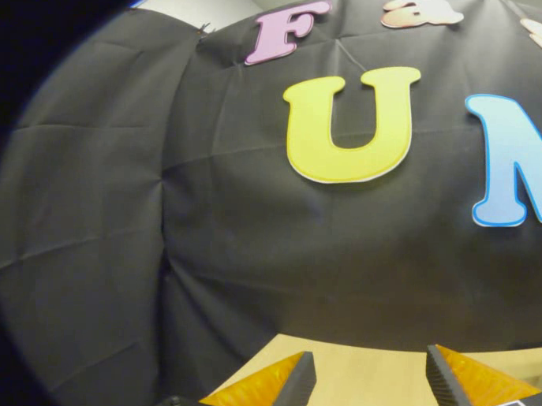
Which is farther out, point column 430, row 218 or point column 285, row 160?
Point column 285, row 160
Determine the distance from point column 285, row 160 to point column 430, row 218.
381 millimeters
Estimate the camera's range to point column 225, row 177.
734 millimeters
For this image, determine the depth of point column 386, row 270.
487 millimeters
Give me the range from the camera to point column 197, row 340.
816 millimeters
